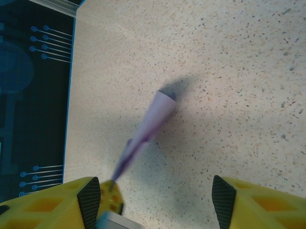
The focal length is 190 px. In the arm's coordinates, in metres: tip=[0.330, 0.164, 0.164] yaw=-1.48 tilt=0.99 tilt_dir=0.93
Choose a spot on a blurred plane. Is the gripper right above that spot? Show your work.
Blurred plane: at (148, 124)
Spot straight below the gripper: (268, 162)
Gap right in the picture ~ -0.164 m
Gap up in the picture ~ 0.051 m
Picture right, in the arm's axes = (cos(yaw), sin(yaw)) = (cos(-1.48), sin(-1.48)) = (0.091, -0.996)
Picture up, in the arm's axes = (-sin(yaw), cos(yaw)) = (0.996, 0.091)
Move = gap right * picture right + gap up * picture up = -0.164 * (0.091, -0.996) + 0.051 * (0.996, 0.091) = (0.036, 0.168) m
Goal = tip + move = (0.330, 0.164) + (0.036, 0.168) = (0.366, 0.332) m
Distance to move = sqrt(0.036**2 + 0.168**2) = 0.172 m
Lined up (within 0.02 m)? 0.172 >= 0.02, so no
